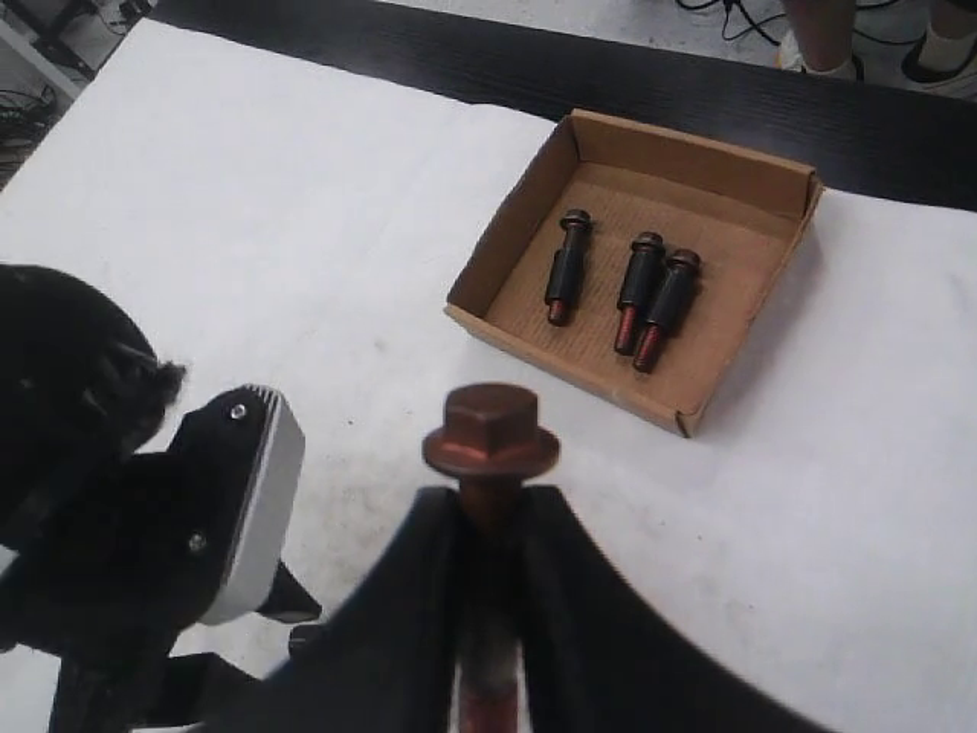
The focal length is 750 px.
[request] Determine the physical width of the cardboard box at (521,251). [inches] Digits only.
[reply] 6.3
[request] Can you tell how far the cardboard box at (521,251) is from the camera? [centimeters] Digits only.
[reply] 47.4
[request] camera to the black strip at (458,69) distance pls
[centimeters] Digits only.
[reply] 57.5
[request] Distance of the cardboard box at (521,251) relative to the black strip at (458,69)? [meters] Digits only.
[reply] 0.186
